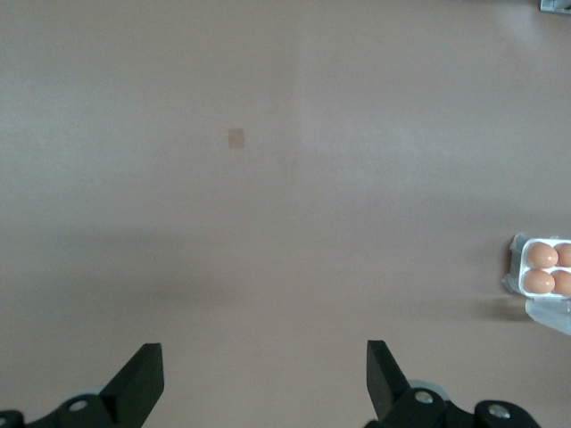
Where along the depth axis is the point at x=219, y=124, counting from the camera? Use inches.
Around 21.2 in.
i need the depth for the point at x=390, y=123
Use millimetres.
558 mm from the camera.
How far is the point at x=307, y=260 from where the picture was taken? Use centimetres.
Roughly 56.9 cm.
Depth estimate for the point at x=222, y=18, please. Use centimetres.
52.4 cm.
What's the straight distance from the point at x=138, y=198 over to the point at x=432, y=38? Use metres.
Close to 0.532 m.
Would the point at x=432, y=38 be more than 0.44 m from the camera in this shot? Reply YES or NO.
YES
